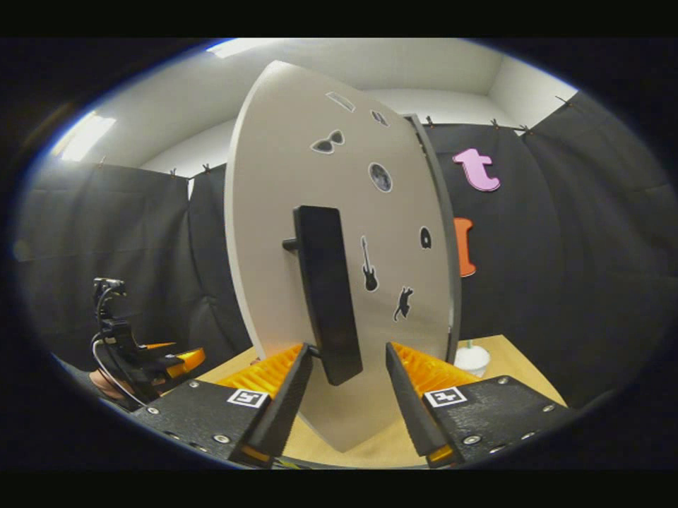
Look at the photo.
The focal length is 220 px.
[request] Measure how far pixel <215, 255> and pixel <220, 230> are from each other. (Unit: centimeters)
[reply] 14.1 centimeters
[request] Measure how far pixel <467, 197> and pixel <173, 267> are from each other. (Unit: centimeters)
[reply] 150.2 centimeters
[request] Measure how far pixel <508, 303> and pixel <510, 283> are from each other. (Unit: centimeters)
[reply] 10.6 centimeters
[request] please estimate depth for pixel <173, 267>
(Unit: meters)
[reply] 0.878 meters
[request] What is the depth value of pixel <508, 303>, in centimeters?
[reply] 70.2 centimeters
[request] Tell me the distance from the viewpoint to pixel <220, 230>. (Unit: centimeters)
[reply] 92.6 centimeters
